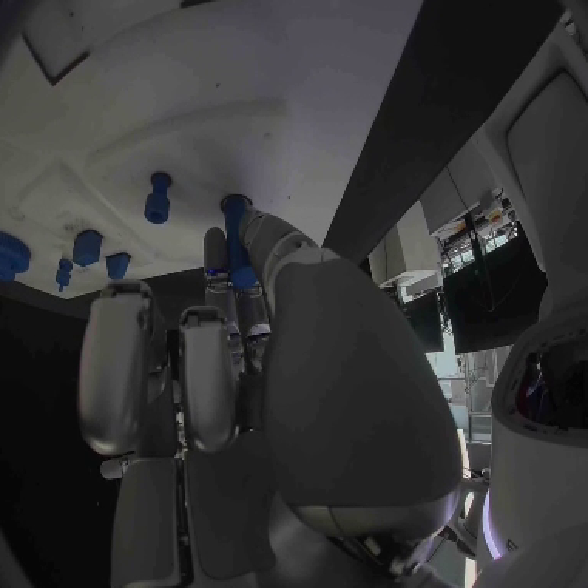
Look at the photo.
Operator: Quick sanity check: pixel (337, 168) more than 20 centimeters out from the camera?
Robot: No.
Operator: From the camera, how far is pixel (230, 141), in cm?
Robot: It's roughly 9 centimeters from the lens.
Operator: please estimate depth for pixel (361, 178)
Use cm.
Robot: Close to 15 centimeters.
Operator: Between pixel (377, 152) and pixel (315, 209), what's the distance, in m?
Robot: It's about 0.06 meters.
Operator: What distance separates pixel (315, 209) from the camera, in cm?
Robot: Roughly 17 centimeters from the viewpoint.
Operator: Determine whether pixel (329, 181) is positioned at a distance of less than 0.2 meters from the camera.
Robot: Yes.
